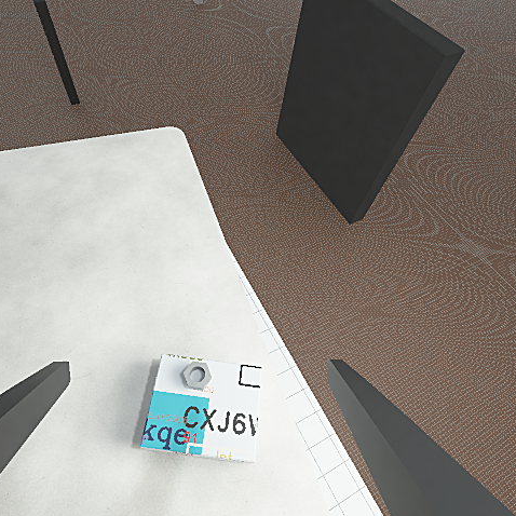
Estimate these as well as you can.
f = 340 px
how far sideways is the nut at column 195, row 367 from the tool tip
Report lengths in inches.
left 0.5 inches
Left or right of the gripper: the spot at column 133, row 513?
left
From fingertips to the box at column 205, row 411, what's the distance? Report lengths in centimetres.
12.8 centimetres
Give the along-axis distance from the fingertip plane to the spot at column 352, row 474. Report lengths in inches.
3.9 inches
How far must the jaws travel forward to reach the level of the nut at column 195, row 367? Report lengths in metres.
0.111 metres
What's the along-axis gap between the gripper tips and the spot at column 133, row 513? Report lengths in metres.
0.079 metres
